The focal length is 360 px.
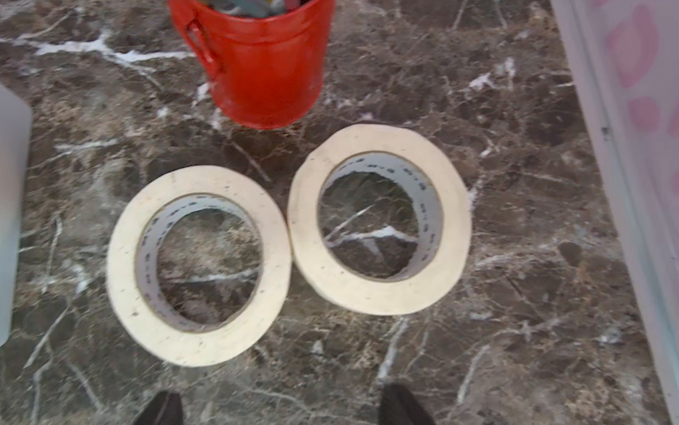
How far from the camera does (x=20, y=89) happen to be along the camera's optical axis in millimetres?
244

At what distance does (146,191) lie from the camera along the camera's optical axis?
21.3cm

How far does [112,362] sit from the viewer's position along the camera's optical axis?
222 mm

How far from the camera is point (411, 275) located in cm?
23.9

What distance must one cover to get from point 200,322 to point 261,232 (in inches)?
3.03

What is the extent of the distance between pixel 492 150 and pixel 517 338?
0.127 meters

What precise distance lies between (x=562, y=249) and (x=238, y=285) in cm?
23.5

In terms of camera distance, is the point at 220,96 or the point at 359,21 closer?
the point at 220,96

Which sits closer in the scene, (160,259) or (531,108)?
(160,259)

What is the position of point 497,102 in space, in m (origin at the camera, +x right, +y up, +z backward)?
(0.120, 0.081, -0.312)

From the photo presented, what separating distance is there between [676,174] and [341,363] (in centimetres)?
32.7

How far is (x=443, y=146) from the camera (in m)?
0.296

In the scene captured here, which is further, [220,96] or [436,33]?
[436,33]

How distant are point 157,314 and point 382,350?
0.151m

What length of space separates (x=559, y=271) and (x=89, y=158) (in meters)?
0.354

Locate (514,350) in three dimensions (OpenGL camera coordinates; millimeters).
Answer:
(115, -88, -274)

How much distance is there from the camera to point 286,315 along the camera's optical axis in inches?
9.85

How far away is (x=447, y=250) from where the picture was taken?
0.242 meters

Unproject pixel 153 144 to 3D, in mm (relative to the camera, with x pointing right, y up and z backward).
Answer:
(-143, 48, -255)

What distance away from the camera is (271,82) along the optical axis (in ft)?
0.713

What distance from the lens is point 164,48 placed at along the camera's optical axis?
0.272 meters
